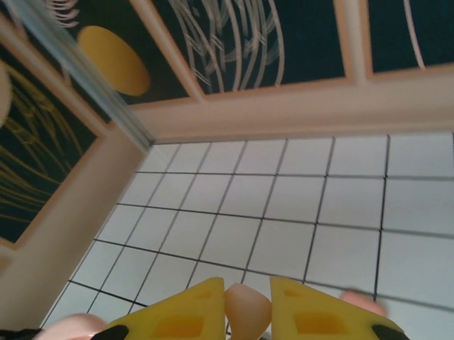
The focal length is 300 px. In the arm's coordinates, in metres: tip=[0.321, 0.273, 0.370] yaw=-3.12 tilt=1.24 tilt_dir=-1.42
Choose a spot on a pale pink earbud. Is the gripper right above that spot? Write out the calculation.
Pale pink earbud: pixel (247, 311)
Where the gripper would land: (250, 296)
Gap right in the image ~ -0.002 m
Gap up in the image ~ -0.004 m
Image right, in the arm's axes = (cos(yaw), sin(yaw)) = (cos(-3.12), sin(-3.12)) = (-1.000, -0.022)
Image up, in the arm's axes = (-sin(yaw), cos(yaw)) = (0.022, -1.000)
Move = gap right * image right + gap up * image up = -0.002 * (-1.000, -0.022) + (-0.004) * (0.022, -1.000) = (0.002, 0.004) m
Goal = tip + move = (0.321, 0.273) + (0.002, 0.004) = (0.323, 0.277) m
Length of the move = sqrt(0.002**2 + 0.004**2) = 0.004 m
Lined up (within 0.02 m)? 0.004 < 0.02, so yes
